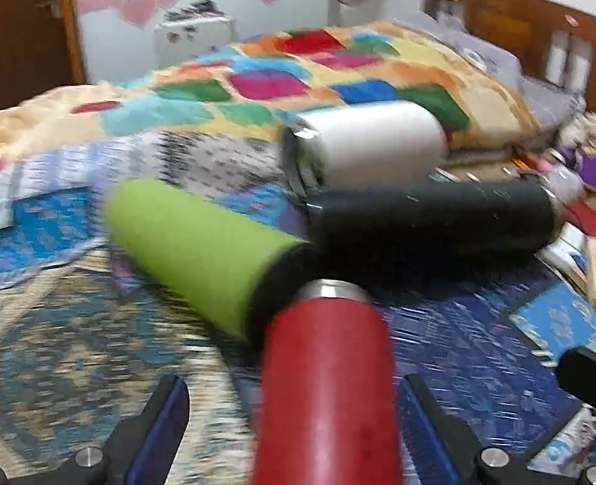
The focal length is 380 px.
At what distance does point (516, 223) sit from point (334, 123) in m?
0.15

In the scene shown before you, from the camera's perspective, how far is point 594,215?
651mm

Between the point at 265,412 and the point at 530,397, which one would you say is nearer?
the point at 265,412

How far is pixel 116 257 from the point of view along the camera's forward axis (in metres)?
0.28

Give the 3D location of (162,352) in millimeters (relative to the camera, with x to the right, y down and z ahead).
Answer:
(-80, 63, 208)

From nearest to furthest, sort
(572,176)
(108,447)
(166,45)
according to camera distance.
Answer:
(108,447), (572,176), (166,45)

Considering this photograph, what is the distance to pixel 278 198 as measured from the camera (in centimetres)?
35.0

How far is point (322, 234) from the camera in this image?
0.711 ft

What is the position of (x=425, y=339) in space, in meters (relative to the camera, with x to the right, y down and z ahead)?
(0.077, 0.057, 0.216)

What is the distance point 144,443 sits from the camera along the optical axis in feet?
0.25

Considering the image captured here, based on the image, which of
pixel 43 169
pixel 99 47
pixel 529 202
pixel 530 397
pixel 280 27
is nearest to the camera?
pixel 530 397

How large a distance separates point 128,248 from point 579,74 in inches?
56.48

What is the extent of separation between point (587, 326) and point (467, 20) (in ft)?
5.01

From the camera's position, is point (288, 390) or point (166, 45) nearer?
point (288, 390)

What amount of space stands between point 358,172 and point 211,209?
0.401ft

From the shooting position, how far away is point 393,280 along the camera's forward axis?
10.25 inches

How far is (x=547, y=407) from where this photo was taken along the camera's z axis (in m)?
0.17

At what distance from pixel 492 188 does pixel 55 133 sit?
58.6 cm

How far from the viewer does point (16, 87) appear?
6.185ft

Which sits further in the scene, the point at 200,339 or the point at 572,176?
the point at 572,176

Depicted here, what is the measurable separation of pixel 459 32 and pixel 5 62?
8.510 feet

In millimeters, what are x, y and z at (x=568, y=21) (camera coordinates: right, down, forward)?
(906, -783, 886)

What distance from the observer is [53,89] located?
2034mm
